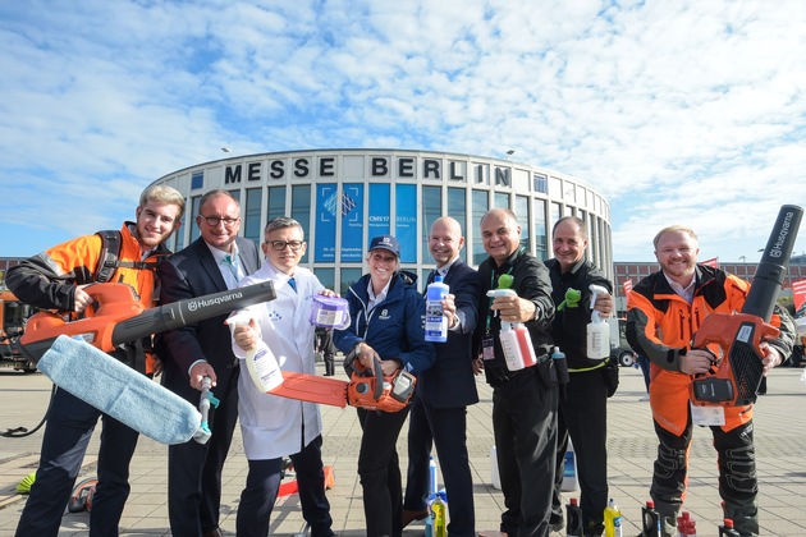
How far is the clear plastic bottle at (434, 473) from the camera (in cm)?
415.6
